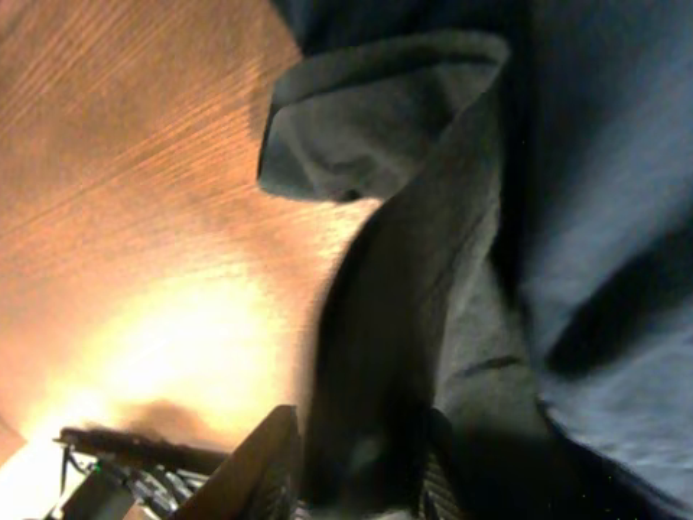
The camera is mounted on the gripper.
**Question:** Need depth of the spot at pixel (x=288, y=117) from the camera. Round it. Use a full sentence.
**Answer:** The camera depth at the spot at pixel (x=288, y=117) is 0.14 meters.

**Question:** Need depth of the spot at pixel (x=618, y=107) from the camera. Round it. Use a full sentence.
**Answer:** The camera depth at the spot at pixel (x=618, y=107) is 0.09 meters.

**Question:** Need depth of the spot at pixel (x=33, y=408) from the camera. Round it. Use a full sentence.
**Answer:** The camera depth at the spot at pixel (x=33, y=408) is 0.67 meters.

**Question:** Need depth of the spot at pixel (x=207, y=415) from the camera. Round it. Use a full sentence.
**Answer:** The camera depth at the spot at pixel (x=207, y=415) is 0.37 meters.

